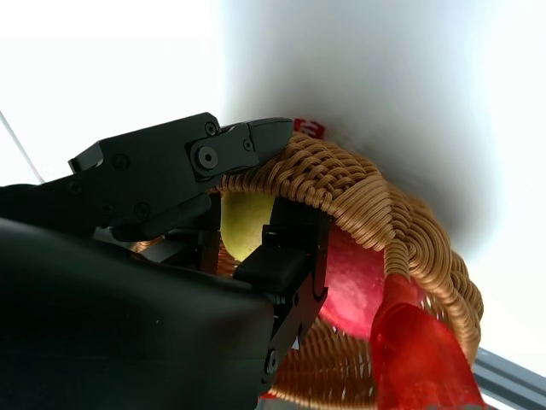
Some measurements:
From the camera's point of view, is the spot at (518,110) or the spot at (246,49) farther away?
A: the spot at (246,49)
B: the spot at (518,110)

A

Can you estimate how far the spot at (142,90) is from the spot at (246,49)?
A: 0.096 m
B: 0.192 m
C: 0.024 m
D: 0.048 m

A

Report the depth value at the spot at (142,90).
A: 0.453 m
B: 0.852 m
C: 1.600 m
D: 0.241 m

D

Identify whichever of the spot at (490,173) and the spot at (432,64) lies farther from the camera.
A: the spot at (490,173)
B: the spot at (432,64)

A

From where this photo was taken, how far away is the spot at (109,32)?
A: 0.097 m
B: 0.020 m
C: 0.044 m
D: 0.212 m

D

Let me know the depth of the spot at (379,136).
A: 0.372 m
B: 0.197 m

B

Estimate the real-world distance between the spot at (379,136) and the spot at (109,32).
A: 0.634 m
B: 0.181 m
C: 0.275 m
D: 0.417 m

B

